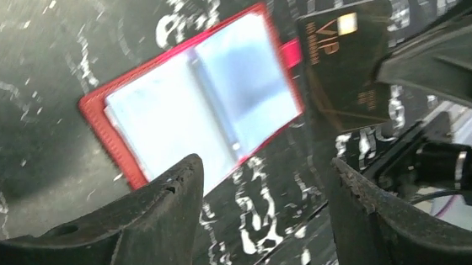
Query: As a diptych made by cutting this image in two, which panel shows the dark VIP credit card @ x=343, y=36, right or left?
Result: right
Query: Suppose the right side of the image were blacked out. Would the part of the red card holder @ x=93, y=105 be hidden?
Result: no
Query: Rotate the picture 90 degrees clockwise: which edge, bottom or top, is the red card holder @ x=93, y=105 now closer to?
Result: top
